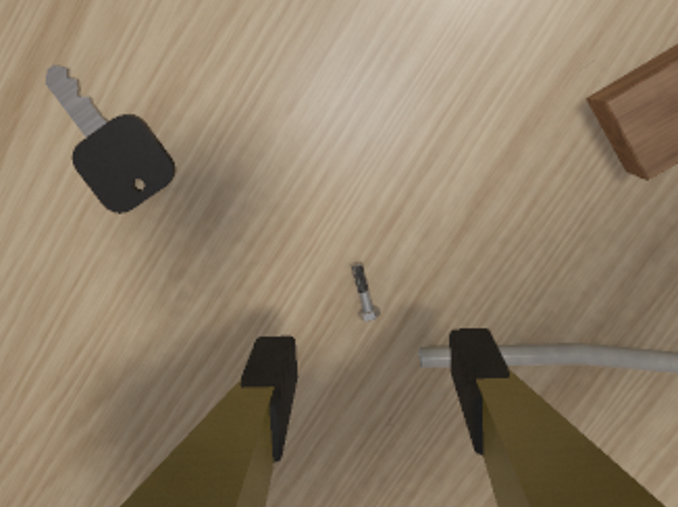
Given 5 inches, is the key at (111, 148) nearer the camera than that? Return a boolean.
false
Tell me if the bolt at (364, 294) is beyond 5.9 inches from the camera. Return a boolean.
true
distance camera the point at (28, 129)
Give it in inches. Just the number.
7.8
